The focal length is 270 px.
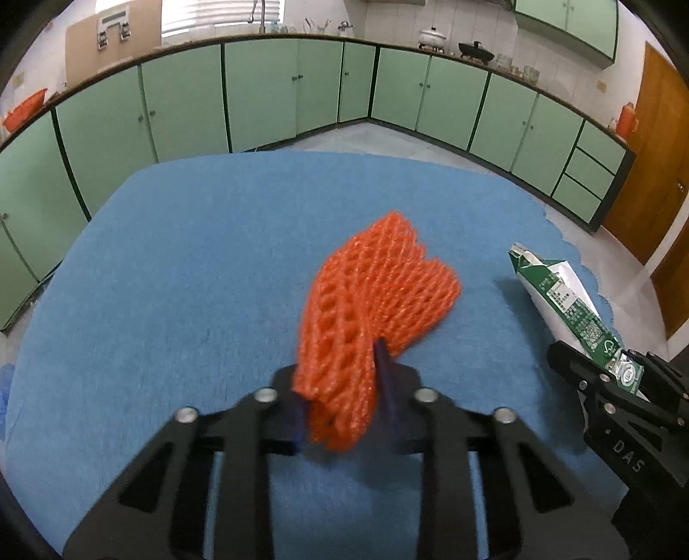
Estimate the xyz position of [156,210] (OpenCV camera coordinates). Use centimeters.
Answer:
(-18.3, -7.0, 20.1)

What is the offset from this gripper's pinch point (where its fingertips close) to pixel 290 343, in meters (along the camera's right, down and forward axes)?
(-0.029, -0.003, 0.002)

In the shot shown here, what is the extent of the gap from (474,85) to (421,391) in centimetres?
201.5

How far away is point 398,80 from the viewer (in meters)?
1.599

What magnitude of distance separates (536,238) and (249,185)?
11.14 inches

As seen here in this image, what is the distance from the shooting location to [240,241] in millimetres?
179

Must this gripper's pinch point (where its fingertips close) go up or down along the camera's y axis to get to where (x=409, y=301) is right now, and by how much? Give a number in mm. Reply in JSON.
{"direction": "up", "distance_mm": 26}

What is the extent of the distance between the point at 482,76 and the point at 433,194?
1809 mm

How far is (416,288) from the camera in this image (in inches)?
4.85

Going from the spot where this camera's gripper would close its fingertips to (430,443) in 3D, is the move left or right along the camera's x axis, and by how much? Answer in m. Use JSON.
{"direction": "right", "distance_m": 0.022}

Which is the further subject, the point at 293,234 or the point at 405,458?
the point at 293,234

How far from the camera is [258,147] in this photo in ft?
4.549

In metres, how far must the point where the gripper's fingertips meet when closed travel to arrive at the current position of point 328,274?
0.043

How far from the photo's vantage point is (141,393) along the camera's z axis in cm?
10.1

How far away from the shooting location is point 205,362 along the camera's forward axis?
11.9 centimetres

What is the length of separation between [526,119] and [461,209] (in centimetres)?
176.0

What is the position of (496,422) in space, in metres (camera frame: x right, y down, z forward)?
(0.044, 0.041, 0.061)

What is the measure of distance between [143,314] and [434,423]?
0.169m

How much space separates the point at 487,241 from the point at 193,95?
134.2 centimetres

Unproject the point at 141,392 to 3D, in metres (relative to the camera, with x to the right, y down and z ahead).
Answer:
(-0.110, 0.059, 0.101)

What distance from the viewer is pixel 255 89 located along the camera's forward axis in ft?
3.524

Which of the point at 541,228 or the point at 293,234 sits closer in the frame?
the point at 293,234

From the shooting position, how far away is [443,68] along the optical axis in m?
1.327

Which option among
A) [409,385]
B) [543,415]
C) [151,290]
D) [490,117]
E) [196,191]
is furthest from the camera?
[490,117]

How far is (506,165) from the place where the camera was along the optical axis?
1.506 metres

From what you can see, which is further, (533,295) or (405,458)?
(533,295)

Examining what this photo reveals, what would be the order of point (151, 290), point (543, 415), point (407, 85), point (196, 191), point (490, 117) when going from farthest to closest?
point (407, 85)
point (490, 117)
point (196, 191)
point (151, 290)
point (543, 415)
